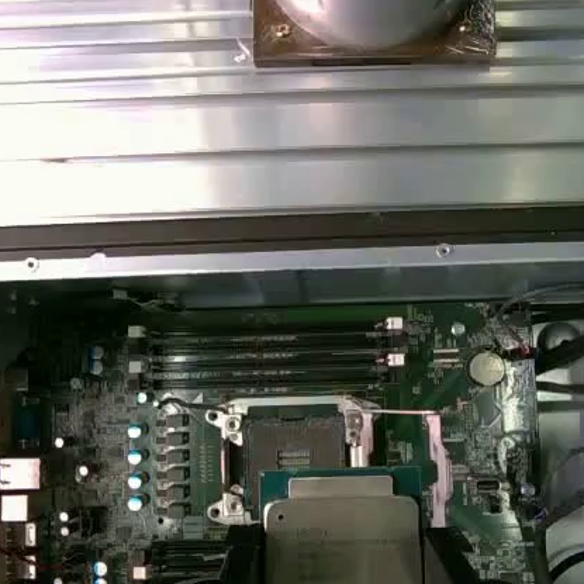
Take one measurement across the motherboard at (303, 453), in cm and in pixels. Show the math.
Real size ≈ 28.5 cm
Endpoints: (35, 458), (537, 449)
Apparent size = √((537 − 35)² + (458 − 449)²) = 502 px
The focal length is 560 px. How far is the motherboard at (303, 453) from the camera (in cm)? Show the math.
Depth = focal length × real size / apparent size = 560 × 28.5 / 502 = 31.8 cm
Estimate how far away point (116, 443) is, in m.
0.328
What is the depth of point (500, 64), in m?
0.360
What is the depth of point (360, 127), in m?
0.361
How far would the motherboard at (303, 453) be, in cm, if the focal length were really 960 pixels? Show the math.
Depth = focal length × real size / apparent size = 960 × 28.5 / 502 = 54.5 cm
